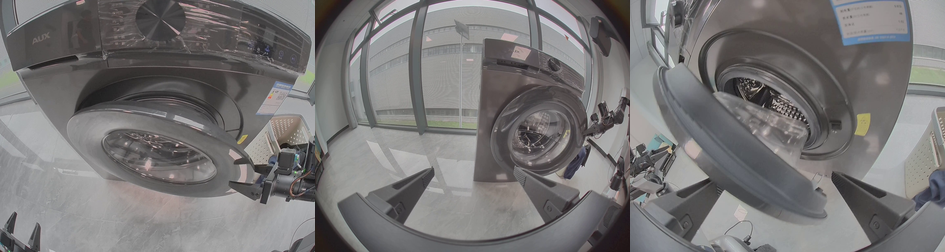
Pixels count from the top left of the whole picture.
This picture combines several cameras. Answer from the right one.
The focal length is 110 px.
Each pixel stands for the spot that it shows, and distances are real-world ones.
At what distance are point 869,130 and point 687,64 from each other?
1.525 ft

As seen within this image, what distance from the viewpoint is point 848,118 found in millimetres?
156

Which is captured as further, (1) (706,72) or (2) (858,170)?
(2) (858,170)

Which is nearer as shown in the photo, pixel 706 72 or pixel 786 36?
pixel 786 36

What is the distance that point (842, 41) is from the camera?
0.077 meters

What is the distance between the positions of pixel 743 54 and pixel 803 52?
0.323ft

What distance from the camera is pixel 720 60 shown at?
0.166 m

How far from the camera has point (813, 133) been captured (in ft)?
0.783

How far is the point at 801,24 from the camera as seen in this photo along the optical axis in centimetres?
7.7

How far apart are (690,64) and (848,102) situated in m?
0.388

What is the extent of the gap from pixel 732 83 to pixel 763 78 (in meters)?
0.180

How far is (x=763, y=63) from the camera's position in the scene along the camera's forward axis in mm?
142

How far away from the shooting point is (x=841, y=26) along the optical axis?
0.218 feet

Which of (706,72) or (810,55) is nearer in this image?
(810,55)

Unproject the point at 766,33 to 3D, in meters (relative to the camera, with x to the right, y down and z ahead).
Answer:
(-0.022, -0.105, 0.097)

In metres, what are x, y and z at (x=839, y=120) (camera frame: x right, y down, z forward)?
(0.086, -0.008, 0.169)

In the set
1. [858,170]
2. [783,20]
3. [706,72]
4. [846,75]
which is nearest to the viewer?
[783,20]

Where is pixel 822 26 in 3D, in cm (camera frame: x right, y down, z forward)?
(3.4, -8.8, 7.3)

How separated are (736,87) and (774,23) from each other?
294 mm

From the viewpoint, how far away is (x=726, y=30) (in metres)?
0.103

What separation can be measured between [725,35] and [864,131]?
0.855ft

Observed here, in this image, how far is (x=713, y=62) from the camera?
0.176 meters

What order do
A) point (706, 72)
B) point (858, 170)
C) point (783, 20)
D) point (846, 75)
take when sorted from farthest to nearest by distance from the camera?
point (858, 170)
point (706, 72)
point (846, 75)
point (783, 20)
